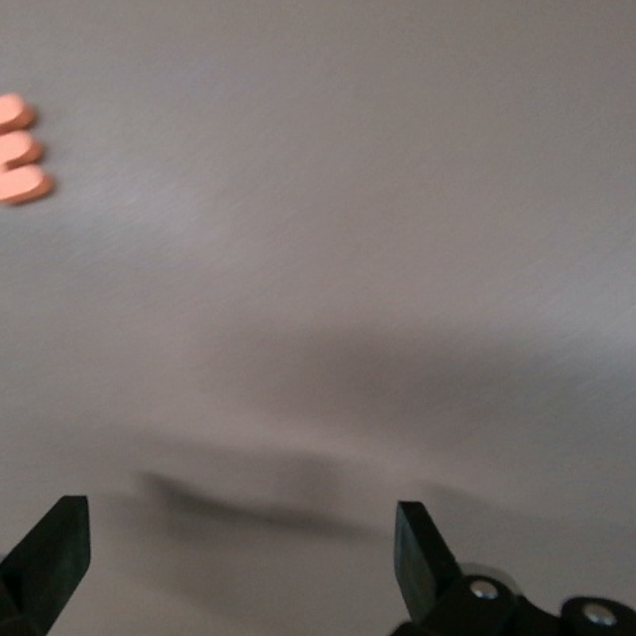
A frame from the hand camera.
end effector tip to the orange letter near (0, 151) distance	14.6 centimetres
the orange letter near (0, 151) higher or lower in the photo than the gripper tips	higher
